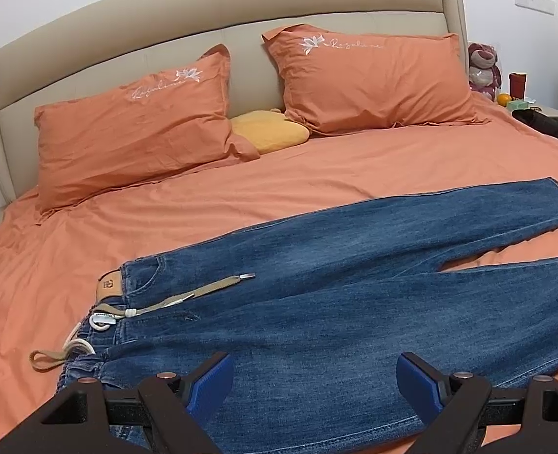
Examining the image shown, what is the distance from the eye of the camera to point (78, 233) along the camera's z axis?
783 millimetres

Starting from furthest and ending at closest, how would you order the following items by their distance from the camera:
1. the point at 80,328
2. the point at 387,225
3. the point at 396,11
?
the point at 396,11
the point at 387,225
the point at 80,328

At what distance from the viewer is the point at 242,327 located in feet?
1.358

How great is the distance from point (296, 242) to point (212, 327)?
0.223 metres

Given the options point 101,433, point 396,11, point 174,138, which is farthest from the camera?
point 396,11

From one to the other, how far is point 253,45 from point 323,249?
856 mm

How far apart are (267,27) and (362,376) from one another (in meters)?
1.142

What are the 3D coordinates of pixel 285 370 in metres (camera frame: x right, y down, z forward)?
(0.006, 0.154, 0.370)

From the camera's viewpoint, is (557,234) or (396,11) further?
(396,11)

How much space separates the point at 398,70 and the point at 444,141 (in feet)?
0.958

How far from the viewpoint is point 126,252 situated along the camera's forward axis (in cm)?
66.4

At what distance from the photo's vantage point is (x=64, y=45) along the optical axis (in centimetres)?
100.1

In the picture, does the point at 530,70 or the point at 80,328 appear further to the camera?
the point at 530,70

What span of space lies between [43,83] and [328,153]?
3.447ft

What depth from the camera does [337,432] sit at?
30.0 centimetres

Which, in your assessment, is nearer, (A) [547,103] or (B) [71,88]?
(B) [71,88]

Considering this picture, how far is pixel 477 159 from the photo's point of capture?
0.793 metres

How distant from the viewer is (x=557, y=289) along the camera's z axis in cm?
39.2

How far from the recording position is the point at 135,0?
0.993 m

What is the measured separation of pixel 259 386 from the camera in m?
0.353

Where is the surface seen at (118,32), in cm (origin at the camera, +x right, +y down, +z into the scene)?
(-55.9, -68.0, 102.9)

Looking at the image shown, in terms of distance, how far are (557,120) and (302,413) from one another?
1407 millimetres

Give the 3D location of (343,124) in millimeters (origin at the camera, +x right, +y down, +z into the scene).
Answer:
(186, -308, 1043)
